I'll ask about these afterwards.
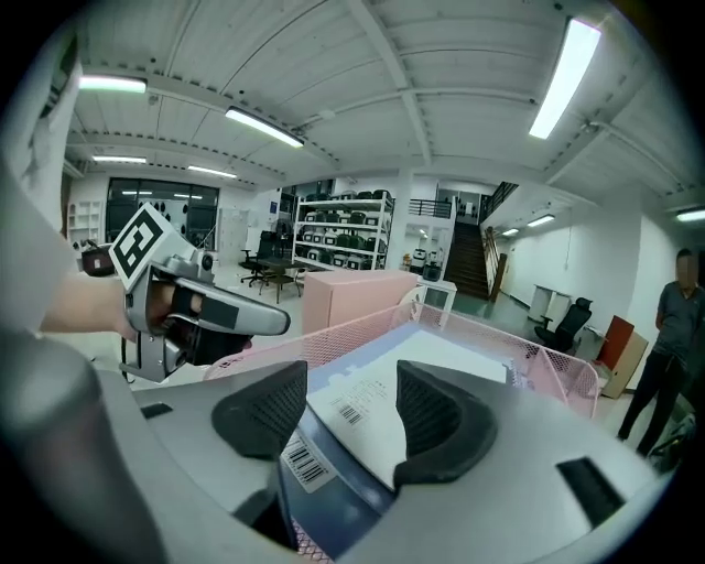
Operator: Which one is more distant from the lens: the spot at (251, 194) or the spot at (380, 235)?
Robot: spot at (251, 194)
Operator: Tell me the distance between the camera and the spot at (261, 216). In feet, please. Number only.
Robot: 17.7
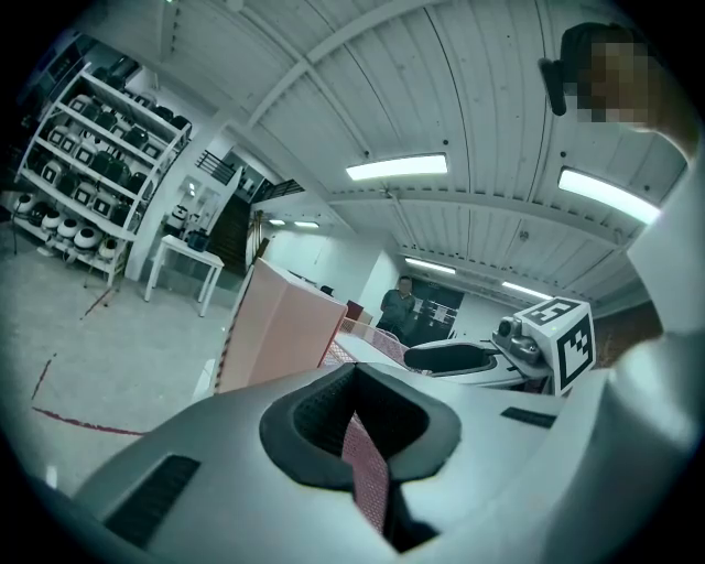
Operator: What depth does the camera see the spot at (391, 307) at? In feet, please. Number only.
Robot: 8.6
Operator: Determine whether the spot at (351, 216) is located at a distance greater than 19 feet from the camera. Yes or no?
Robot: no
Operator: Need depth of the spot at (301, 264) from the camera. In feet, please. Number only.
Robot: 15.7
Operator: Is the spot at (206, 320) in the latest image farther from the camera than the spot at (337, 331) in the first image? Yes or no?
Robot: yes
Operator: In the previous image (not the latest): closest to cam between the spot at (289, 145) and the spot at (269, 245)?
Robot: spot at (289, 145)
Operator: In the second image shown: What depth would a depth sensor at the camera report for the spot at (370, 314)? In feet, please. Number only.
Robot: 13.2
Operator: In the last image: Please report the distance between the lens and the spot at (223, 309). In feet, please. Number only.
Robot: 7.7
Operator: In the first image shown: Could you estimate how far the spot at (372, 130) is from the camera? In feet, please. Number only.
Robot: 6.5
